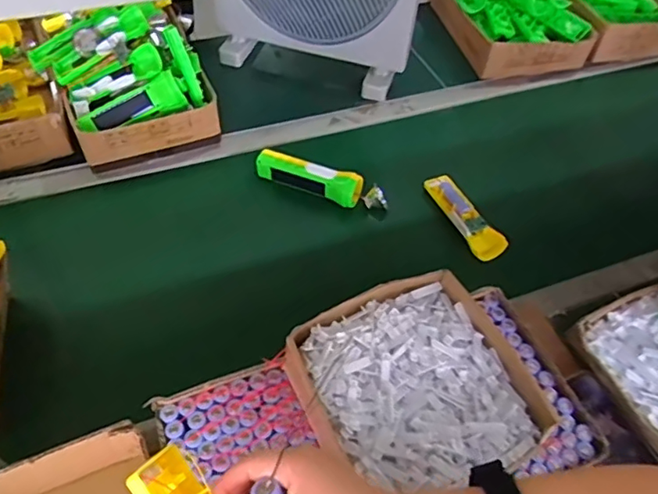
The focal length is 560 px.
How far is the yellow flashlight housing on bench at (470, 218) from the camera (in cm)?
85.3
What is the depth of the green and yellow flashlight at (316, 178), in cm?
86.7
